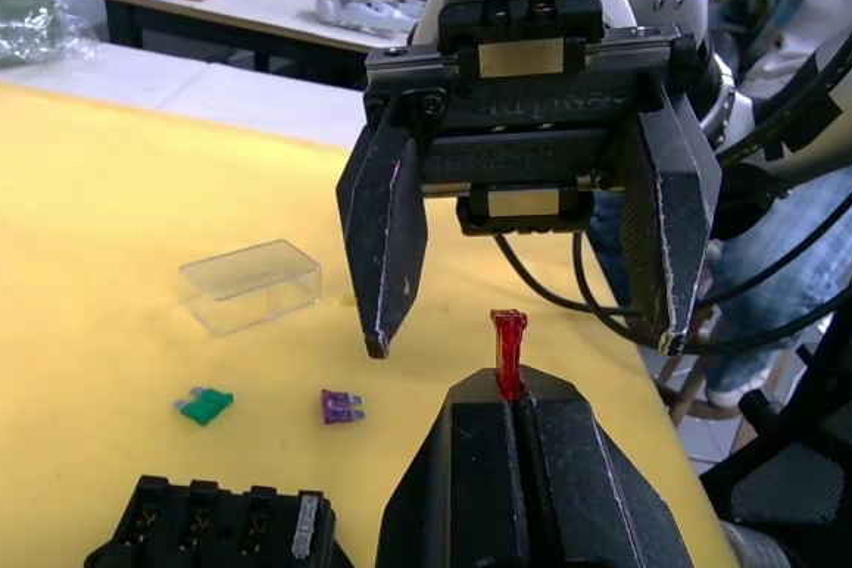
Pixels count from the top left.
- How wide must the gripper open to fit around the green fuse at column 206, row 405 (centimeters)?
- 1.7 cm
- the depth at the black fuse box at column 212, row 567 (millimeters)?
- 161 mm
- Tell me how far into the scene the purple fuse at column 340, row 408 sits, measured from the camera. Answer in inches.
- 9.9 in
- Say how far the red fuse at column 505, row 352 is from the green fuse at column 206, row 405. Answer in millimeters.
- 186 mm
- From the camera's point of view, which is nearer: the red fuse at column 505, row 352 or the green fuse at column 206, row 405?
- the red fuse
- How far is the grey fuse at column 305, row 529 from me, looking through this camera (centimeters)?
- 16.9 cm
